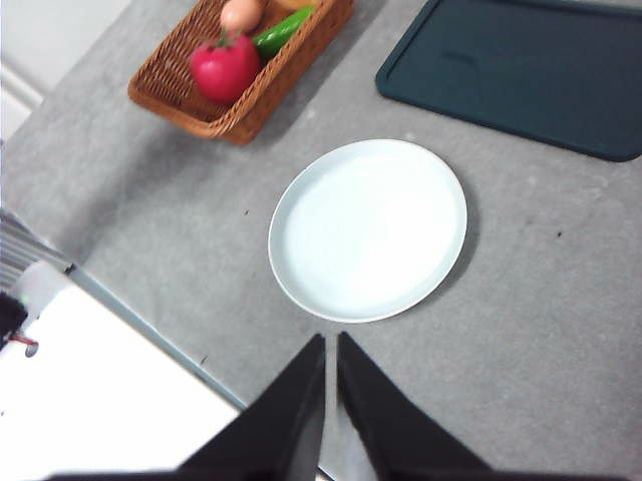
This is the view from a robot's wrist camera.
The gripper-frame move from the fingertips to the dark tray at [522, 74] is nineteen centimetres to the right, six centimetres up and thirty-six centimetres forward.
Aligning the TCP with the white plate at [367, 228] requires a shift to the right.
